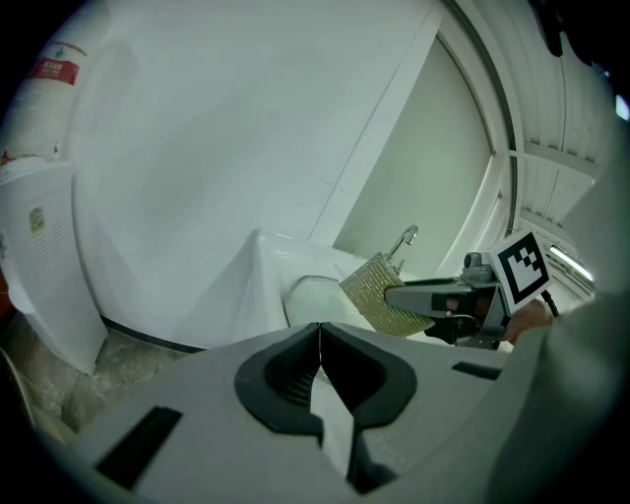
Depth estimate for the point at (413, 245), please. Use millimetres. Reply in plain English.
The camera sees the point at (413, 245) at a depth of 967mm.
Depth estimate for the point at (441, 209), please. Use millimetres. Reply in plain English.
The camera sees the point at (441, 209) at a depth of 920mm.
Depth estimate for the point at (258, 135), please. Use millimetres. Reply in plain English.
The camera sees the point at (258, 135) at a depth of 314mm.
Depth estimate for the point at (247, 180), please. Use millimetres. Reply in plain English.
The camera sees the point at (247, 180) at a depth of 360mm.
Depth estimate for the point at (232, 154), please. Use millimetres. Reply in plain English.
The camera sees the point at (232, 154) at a depth of 316mm.
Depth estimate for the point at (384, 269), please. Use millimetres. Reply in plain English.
The camera sees the point at (384, 269) at a depth of 186mm.
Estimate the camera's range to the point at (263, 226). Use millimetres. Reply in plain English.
The point at (263, 226) is at a depth of 432mm.
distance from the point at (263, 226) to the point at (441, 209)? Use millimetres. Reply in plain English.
The real-world distance between the point at (263, 226) and the point at (441, 209) is approximately 1250mm.
